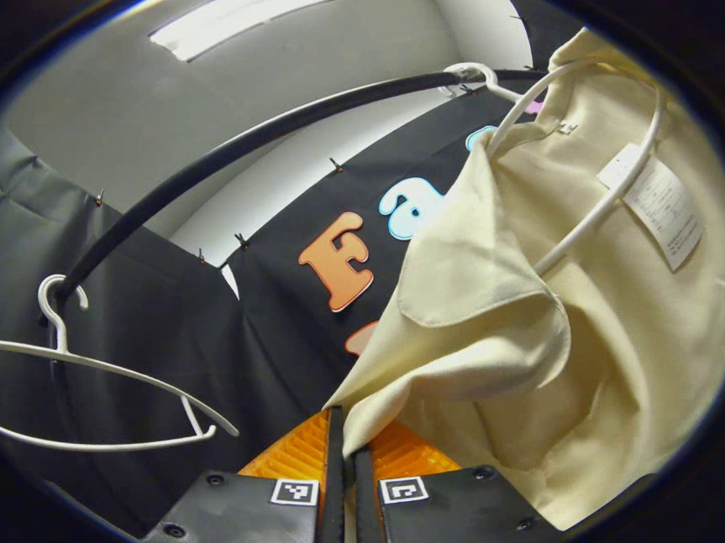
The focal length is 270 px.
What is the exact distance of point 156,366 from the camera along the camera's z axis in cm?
45.7

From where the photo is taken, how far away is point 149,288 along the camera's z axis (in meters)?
0.595

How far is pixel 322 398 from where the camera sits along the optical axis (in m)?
0.834

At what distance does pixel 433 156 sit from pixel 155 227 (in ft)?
6.446

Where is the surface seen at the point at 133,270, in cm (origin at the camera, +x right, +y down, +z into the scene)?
(-64.4, -1.2, 55.6)

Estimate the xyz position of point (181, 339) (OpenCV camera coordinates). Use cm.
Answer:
(-50.0, 21.1, 60.2)

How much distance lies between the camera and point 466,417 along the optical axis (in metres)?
0.137

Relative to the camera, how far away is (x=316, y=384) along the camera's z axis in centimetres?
85.9

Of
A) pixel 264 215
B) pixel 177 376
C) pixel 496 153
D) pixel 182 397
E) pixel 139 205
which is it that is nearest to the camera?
pixel 139 205

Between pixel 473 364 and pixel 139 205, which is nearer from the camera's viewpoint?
pixel 473 364

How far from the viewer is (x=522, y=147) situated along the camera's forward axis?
6.82 inches

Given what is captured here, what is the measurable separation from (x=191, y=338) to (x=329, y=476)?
30.12 inches

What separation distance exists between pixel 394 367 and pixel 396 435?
0.121 feet

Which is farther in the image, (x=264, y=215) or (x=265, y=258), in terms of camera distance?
(x=264, y=215)

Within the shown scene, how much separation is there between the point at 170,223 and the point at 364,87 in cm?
211.6

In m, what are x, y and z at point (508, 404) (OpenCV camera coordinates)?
(0.095, 0.094, 0.133)

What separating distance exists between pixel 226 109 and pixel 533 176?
2009 mm

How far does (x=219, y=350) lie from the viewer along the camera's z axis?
28.53 inches

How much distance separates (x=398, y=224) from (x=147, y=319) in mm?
855

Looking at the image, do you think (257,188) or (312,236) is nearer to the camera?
(312,236)

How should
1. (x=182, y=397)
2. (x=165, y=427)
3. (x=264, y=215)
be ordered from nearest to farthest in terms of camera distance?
(x=182, y=397)
(x=165, y=427)
(x=264, y=215)

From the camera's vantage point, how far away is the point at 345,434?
0.092m

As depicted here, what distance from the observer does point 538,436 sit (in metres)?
0.116
